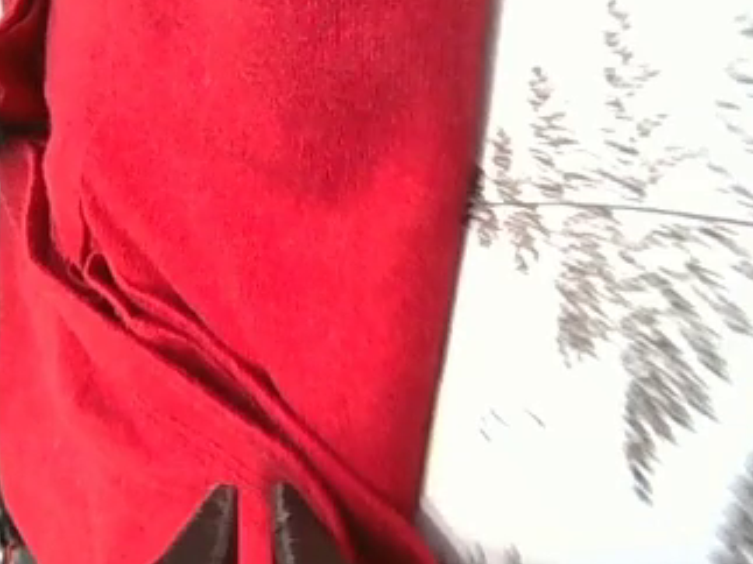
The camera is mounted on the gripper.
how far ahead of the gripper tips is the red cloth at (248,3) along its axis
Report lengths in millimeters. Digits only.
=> 33
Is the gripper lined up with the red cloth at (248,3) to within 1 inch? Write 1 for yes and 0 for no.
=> 0
